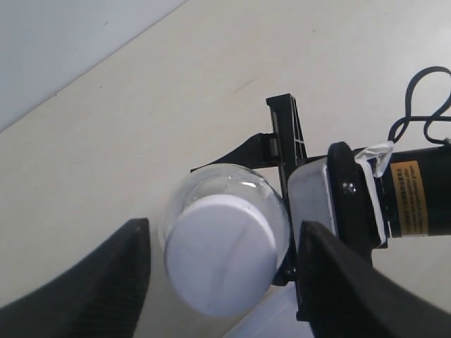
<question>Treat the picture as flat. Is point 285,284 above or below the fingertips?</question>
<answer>In the picture, point 285,284 is below the fingertips.</answer>
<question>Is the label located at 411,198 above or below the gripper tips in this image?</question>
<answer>The label located at 411,198 appears above the gripper tips in the image.</answer>
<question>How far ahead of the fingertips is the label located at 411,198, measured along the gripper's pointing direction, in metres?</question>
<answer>I'd say 0.077 m.</answer>
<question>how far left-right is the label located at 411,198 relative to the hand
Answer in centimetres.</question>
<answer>That's 10.5 cm right.</answer>
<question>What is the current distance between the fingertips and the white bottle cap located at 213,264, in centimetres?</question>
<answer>It measures 0.8 cm.</answer>
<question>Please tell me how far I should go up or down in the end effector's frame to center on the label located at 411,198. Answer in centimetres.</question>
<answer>It's 2.2 cm down in the gripper's frame.</answer>
